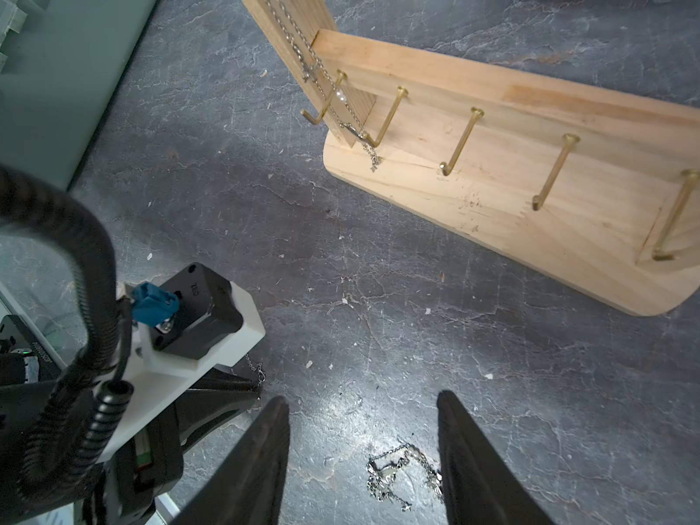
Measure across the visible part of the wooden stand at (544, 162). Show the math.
True span ≈ 10.4 cm
Edge pixels: (523, 263), (562, 80)
Span in the image = √((562 - 523)² + (263 - 80)²) = 187 px
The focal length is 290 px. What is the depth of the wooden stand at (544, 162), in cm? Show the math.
Depth = focal length · true span / span in the image = 290 · 10.4 / 187 = 16.1 cm
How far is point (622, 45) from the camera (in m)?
0.200
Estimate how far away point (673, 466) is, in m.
0.154
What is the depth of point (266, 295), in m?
0.261
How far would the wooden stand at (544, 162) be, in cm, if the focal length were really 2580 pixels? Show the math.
Depth = focal length · true span / span in the image = 2580 · 10.4 / 187 = 143.5 cm
